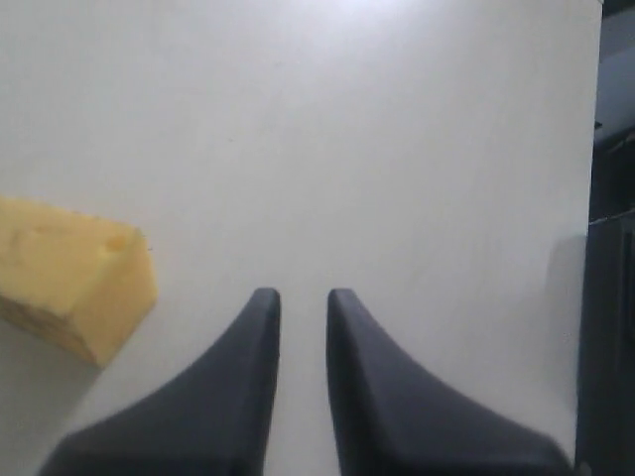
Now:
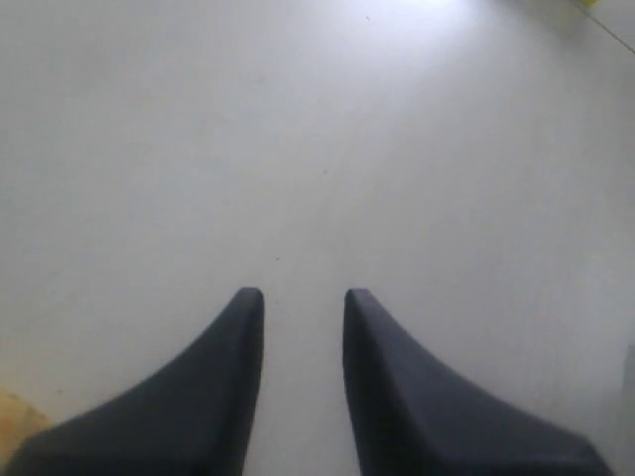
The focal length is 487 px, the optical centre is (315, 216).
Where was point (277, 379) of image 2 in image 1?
[221, 244]
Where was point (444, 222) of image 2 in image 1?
[380, 121]
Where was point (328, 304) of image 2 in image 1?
[270, 185]
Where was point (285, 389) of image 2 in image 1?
[229, 252]
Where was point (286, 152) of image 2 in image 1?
[228, 48]
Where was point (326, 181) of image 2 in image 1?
[268, 78]
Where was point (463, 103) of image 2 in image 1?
[402, 17]
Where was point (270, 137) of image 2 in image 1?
[213, 33]
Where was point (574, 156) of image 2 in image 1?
[505, 71]
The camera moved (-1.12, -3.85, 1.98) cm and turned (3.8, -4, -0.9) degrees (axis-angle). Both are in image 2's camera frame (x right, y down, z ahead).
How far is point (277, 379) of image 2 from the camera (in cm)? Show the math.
Match in image 1: (221, 244)
Lens distortion: small
Corrected for the turn = (221, 244) rotated by (-3.8, 4, 0.9) degrees = (255, 275)
Shift in y = 275 - 379 = -104 px
Pixels from centre = 275 - 216 = 59 px
Depth = (focal length * move down - pixels from centre * move ahead) / shift = (487 * (-3.85) - 59 * 1.98) / (-104) = (-1874.95 - 116.82) / (-104) = -1991.77 / (-104) = 19.2 cm
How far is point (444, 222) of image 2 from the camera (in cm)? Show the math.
Match in image 1: (380, 121)
Lens distortion: small
Corrected for the turn = (380, 121) rotated by (-3.8, 4, 0.9) degrees = (415, 155)
Shift in y = 155 - 222 = -67 px
Pixels from centre = 155 - 216 = -61 px
Depth = (focal length * move down - pixels from centre * move ahead) / shift = (487 * (-3.85) - (-61) * 1.98) / (-67) = (-1874.95 - (-120.78)) / (-67) = -1754.17 / (-67) = 26.2 cm
